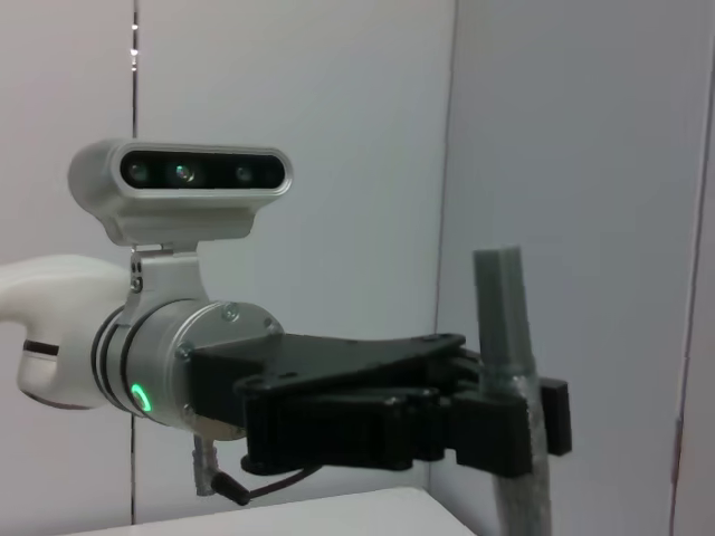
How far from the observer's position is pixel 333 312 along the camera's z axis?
2.651ft

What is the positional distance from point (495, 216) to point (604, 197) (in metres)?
0.169

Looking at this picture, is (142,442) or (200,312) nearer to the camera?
(200,312)

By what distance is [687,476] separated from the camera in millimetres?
483

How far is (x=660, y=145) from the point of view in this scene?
0.507 metres

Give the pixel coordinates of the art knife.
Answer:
(505,324)

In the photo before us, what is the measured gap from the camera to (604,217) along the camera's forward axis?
22.13 inches

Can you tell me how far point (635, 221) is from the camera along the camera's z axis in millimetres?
530

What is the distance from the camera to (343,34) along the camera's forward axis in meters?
0.763

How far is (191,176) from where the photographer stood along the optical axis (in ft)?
0.817

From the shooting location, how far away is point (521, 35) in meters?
0.678

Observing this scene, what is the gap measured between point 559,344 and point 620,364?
7.8 centimetres

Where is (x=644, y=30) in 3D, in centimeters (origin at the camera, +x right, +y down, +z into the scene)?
(21.4, -18.3, 52.4)

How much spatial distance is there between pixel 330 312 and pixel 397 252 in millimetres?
110

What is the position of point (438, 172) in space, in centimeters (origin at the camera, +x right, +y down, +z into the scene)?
(9.0, -11.9, 83.2)

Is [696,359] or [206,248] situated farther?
[206,248]

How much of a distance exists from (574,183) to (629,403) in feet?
0.636

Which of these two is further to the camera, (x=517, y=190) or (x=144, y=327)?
(x=517, y=190)
